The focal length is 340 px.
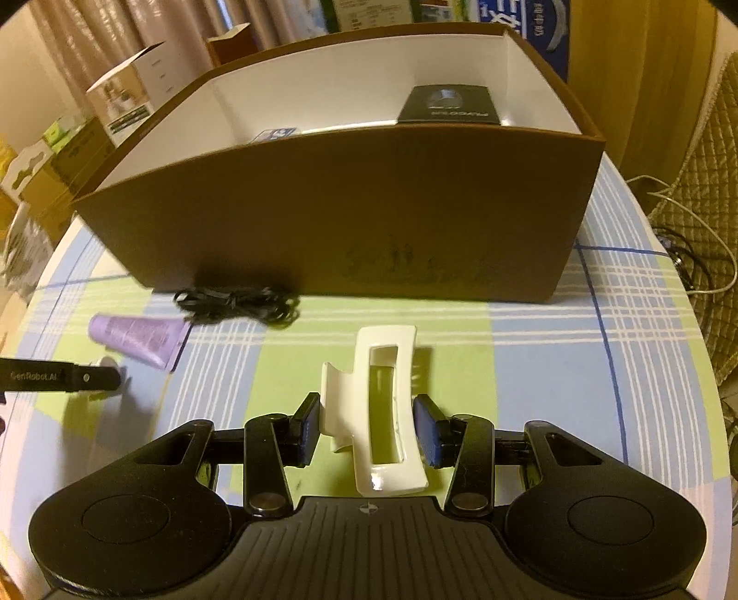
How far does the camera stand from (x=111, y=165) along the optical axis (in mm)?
201

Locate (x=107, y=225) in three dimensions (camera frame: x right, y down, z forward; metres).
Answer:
(-0.186, -0.065, 0.187)

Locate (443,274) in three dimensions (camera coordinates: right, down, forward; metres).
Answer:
(0.040, -0.023, 0.183)

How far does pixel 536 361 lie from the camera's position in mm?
171

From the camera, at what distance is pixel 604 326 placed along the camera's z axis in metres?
0.17

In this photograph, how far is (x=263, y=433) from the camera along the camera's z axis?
80 millimetres

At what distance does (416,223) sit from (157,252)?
0.589 ft

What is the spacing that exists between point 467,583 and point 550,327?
0.572 feet

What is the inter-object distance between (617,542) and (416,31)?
35.3 cm

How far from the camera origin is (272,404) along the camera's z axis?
0.616 ft

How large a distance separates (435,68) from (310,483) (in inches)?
13.68

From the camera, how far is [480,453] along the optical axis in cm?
7.0

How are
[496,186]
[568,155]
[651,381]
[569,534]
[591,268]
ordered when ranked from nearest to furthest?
[569,534] → [568,155] → [496,186] → [651,381] → [591,268]

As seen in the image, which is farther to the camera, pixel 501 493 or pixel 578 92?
pixel 578 92

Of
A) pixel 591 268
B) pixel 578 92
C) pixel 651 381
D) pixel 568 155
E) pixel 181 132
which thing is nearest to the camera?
pixel 568 155

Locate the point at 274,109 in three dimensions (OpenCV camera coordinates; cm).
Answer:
(-10.5, -23.2, 32.3)

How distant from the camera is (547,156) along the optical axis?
0.11 metres

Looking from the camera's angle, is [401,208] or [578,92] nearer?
[401,208]

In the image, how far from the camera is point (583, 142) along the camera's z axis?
96 mm

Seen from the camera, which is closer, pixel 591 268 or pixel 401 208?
pixel 401 208

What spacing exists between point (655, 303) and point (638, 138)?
57.6 centimetres

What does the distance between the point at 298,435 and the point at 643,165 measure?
0.82 metres

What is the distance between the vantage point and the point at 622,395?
149mm
